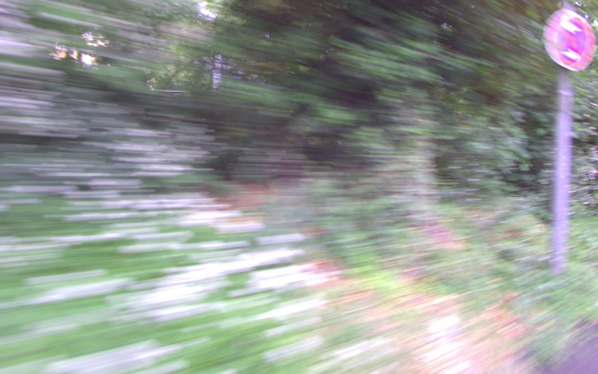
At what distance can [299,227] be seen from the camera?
439cm

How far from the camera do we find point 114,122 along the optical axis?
361 cm

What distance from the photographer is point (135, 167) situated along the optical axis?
3.86 m

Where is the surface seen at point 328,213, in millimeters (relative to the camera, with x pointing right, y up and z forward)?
(260, -225, 3924)

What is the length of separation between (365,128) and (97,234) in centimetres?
284

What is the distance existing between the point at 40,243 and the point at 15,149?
1017 mm

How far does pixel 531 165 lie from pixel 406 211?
19.2ft

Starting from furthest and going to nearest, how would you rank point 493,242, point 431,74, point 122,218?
point 493,242
point 431,74
point 122,218

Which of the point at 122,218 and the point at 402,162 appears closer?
the point at 122,218

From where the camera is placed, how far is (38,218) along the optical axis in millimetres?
3708

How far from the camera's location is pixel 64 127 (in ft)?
12.5

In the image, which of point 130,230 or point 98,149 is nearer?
point 130,230

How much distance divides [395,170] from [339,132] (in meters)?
0.80

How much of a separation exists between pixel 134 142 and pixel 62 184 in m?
0.70

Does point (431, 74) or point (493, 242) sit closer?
point (431, 74)

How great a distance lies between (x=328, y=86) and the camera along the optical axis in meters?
4.94

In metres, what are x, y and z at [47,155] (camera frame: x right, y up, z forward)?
(-2.13, 0.26, 3.71)

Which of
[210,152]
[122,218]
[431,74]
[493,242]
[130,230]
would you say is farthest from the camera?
[493,242]

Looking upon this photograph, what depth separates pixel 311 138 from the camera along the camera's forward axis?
625 cm

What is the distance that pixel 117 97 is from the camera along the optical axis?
418 cm

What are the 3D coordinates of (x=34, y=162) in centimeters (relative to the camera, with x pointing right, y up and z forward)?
(-218, 19, 362)

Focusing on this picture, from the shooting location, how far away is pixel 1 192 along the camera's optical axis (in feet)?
11.3

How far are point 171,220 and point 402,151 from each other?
2459 mm
